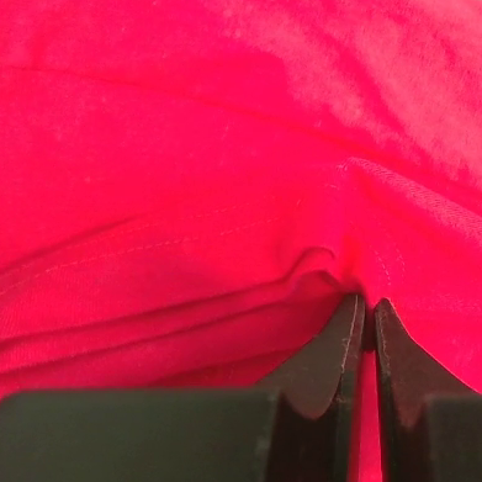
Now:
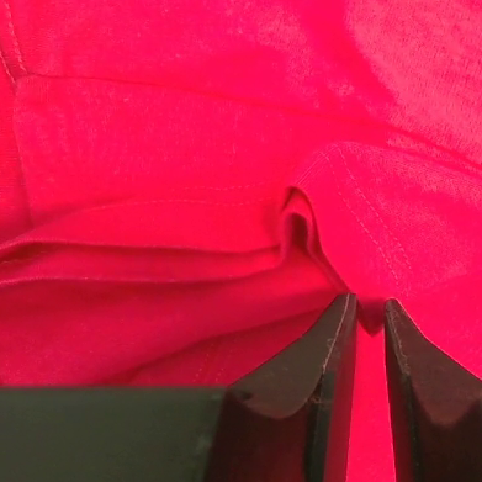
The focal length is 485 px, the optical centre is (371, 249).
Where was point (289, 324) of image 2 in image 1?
hidden
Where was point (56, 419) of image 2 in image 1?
on the gripper
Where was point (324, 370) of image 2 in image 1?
on the gripper
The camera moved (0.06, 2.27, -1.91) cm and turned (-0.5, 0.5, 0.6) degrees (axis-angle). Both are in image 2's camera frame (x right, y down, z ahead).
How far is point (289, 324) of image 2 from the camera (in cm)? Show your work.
Match in image 1: hidden, so can't triangulate
Estimated depth ≈ 16.2 cm
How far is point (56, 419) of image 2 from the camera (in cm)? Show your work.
Match in image 1: it moves with the camera, so can't triangulate
Estimated depth ≈ 3.3 cm
